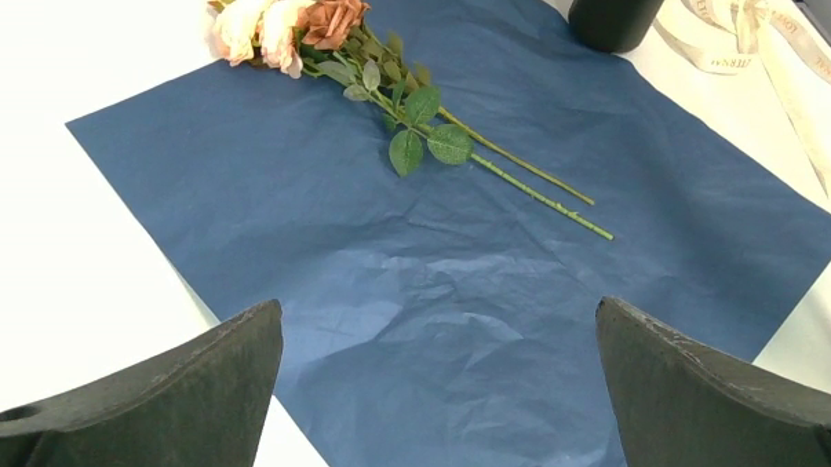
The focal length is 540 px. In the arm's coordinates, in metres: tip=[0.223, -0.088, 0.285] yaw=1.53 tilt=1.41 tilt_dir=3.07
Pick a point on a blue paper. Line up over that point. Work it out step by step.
Blue paper: at (438, 294)
Going straight down, the gripper lands at: (378, 462)
Gap right in the image ≈ 0.043 m
Gap up in the image ≈ 0.135 m
Image right, in the arm's axes = (cos(yaw), sin(yaw)) = (cos(1.53), sin(1.53)) = (0.041, 0.999)
Image up, in the arm's axes = (-sin(yaw), cos(yaw)) = (-0.999, 0.041)
Move = gap right · image right + gap up · image up = 0.043 · (0.041, 0.999) + 0.135 · (-0.999, 0.041) = (-0.133, 0.048) m
Target = tip + move = (0.223, -0.088) + (-0.133, 0.048) = (0.090, -0.040) m
Distance to move = √((-0.133)² + 0.048²) = 0.141 m
Lined up already (within 0.02 m)? 0.141 ≥ 0.02, so no
